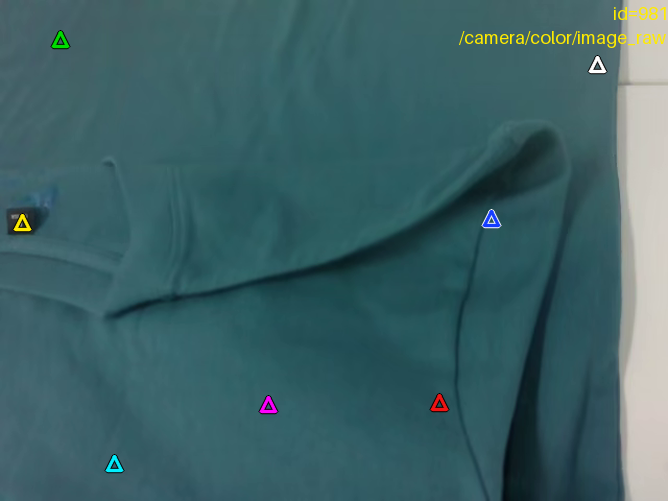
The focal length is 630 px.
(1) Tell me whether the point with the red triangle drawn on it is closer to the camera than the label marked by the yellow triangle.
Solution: yes
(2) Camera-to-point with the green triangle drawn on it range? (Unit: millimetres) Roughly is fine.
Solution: 437 mm
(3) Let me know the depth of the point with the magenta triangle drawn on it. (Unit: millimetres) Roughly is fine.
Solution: 245 mm
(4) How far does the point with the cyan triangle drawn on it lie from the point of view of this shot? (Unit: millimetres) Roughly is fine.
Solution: 248 mm
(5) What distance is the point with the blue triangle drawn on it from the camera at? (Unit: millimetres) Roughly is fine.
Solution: 271 mm
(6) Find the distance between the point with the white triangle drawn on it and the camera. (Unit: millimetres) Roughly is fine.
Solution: 312 mm
